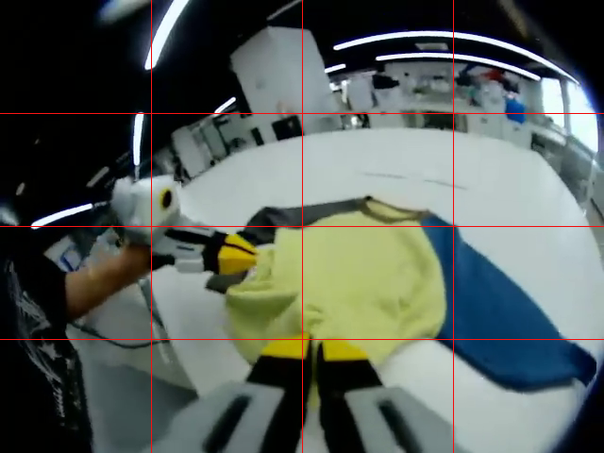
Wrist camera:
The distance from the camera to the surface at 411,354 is 0.161 m.
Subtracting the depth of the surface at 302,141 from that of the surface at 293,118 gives 1.173 m.
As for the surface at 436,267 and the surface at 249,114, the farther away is the surface at 249,114.
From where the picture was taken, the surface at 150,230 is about 0.164 m away.
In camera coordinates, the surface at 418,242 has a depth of 0.257 m.
